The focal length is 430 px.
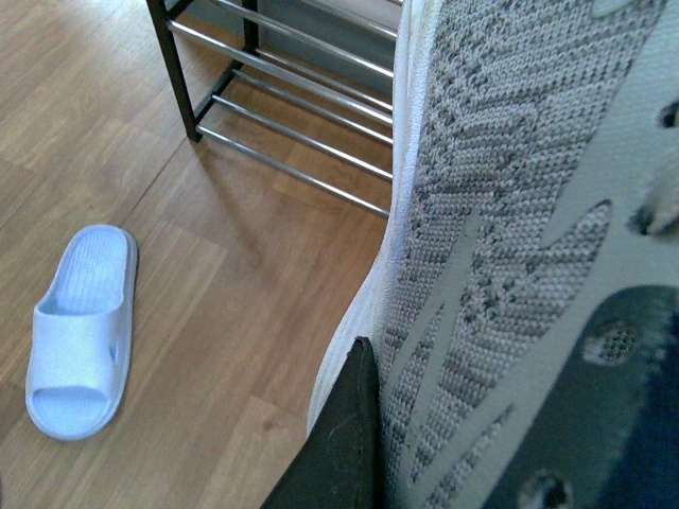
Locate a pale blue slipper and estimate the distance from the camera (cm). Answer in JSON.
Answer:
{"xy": [80, 330], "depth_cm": 47.2}

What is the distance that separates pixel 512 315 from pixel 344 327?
0.200ft

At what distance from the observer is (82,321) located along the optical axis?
1.555 feet

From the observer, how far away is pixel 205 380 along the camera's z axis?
0.507 meters

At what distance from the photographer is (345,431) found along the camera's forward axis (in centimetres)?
6.7

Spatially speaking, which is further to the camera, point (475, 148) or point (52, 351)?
point (52, 351)

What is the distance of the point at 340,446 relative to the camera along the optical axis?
2.54 inches

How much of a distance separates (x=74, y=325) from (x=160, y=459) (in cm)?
17.9

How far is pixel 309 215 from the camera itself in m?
0.608

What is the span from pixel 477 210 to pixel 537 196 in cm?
1.2

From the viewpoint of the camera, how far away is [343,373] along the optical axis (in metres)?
0.081

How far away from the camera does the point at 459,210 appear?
0.080m

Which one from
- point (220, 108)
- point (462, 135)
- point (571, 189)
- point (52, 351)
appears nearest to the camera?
point (571, 189)

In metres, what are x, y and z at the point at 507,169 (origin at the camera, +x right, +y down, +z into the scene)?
(0.029, -0.016, 0.073)

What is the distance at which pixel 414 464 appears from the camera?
6.5cm

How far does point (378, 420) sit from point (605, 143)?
5.7cm

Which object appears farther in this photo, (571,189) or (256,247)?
(256,247)

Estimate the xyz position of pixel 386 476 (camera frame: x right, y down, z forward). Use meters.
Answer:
(0.008, 0.038, 0.073)
